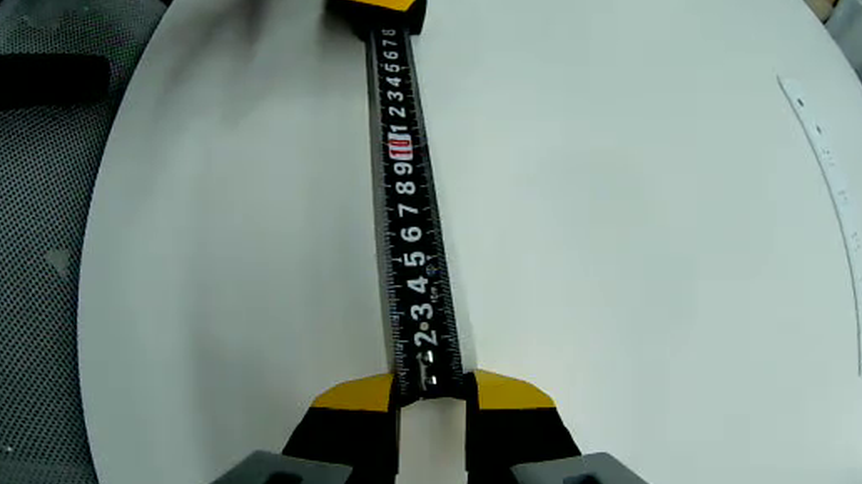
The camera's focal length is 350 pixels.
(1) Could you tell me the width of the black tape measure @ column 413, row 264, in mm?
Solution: It measures about 22 mm.
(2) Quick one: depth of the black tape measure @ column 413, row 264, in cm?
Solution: That's 12.3 cm.
